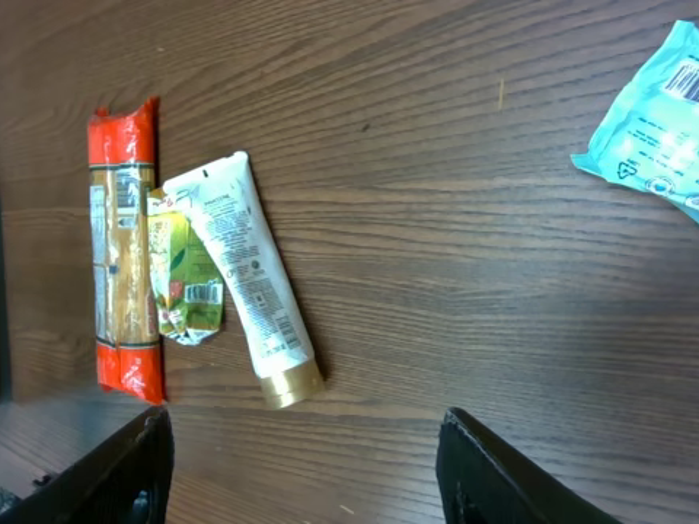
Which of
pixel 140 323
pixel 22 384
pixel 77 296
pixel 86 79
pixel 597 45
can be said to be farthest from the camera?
pixel 22 384

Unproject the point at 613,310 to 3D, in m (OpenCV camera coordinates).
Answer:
(0.152, 0.028, 0.289)

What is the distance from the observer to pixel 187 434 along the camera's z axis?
0.47 metres

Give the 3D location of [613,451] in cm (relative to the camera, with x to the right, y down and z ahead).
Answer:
(15.5, 11.2, 29.4)

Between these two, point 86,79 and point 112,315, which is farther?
point 86,79

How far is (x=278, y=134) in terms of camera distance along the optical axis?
0.39 metres

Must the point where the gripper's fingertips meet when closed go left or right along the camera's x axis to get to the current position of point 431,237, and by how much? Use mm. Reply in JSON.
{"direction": "right", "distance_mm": 66}

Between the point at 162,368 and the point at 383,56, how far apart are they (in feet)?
1.21

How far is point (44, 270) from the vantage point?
574 millimetres

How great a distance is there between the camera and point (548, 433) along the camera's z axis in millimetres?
310

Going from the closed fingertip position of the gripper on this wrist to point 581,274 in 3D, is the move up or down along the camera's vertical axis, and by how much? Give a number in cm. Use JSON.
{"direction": "up", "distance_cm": 2.7}

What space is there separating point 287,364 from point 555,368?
0.18 meters

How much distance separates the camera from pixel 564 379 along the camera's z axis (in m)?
0.30

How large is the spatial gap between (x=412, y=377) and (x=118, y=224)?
0.32 metres

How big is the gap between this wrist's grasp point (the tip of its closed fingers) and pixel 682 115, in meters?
0.25

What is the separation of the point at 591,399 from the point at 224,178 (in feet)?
1.00

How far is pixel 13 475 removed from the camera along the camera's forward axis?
0.65m

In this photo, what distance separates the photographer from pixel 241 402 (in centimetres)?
43.1

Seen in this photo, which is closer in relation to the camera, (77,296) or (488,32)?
(488,32)

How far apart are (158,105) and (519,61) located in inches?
13.15

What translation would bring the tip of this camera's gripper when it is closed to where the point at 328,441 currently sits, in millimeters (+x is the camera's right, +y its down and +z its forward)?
(-8, 113, 294)

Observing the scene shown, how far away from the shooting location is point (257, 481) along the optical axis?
0.43 meters

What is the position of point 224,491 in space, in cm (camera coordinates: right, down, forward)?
(-12.2, 22.3, 44.9)

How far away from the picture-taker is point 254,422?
0.42m

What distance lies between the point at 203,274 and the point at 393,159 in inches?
7.69

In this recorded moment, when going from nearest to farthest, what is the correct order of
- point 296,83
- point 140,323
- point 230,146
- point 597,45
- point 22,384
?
point 597,45 → point 296,83 → point 230,146 → point 140,323 → point 22,384

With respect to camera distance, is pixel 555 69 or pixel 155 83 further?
pixel 155 83
